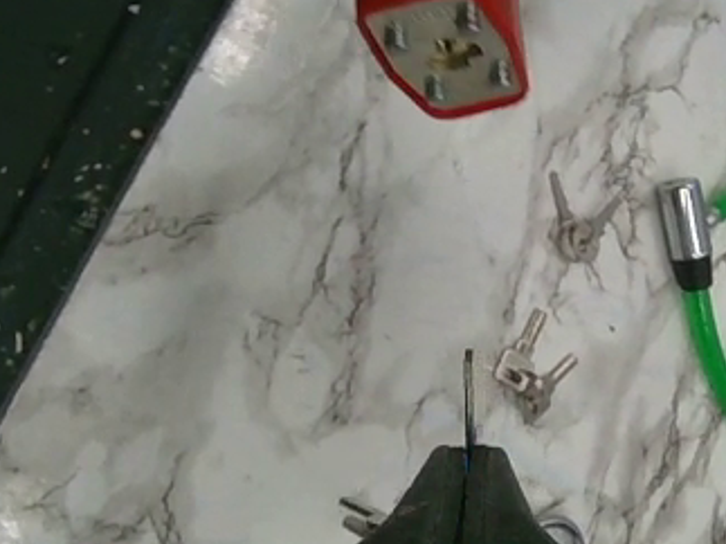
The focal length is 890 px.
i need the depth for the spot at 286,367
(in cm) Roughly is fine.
36 centimeters.
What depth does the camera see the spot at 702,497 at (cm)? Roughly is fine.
47 centimeters.
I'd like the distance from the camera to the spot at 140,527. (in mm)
335 millimeters.
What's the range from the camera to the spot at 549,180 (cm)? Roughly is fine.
42 centimeters.
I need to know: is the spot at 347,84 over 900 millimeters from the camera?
Nope.
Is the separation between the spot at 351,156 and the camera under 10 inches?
Nope.
